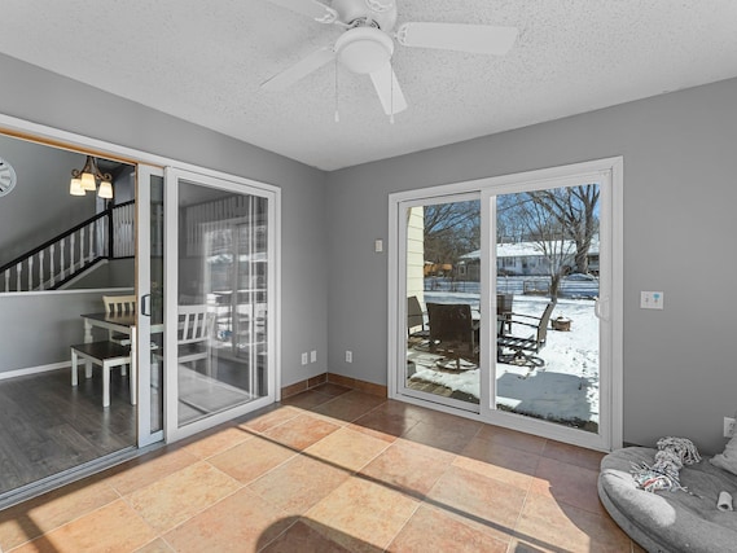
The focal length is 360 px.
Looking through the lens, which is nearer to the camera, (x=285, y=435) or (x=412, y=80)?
(x=412, y=80)

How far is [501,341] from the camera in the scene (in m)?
3.12

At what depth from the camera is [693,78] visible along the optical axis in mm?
2211

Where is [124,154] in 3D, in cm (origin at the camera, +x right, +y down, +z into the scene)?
(-169, -85, 249)

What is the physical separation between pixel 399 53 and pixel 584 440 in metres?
2.97

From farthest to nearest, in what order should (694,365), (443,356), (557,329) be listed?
(443,356), (557,329), (694,365)

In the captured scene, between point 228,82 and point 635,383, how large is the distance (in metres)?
3.44

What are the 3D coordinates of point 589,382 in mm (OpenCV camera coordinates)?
(1730, 829, 2776)

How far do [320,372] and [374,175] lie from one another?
2.32 metres

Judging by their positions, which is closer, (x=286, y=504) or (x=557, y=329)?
(x=286, y=504)

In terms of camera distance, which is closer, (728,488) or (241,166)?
(728,488)

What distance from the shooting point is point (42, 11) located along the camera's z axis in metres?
1.68

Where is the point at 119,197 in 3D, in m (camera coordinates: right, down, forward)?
(-4.37, -1.39, 6.29)

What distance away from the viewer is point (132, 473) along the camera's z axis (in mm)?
2329

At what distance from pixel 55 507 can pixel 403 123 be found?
3.38m

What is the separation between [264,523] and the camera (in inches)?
74.1

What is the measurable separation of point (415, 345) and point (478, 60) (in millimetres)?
2558

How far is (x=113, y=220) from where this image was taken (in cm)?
596

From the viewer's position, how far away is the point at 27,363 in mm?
4449

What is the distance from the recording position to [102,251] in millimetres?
5923

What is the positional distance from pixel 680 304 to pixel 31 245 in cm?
801

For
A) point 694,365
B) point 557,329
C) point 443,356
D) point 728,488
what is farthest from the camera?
point 443,356

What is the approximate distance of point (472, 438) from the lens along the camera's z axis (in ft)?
9.35
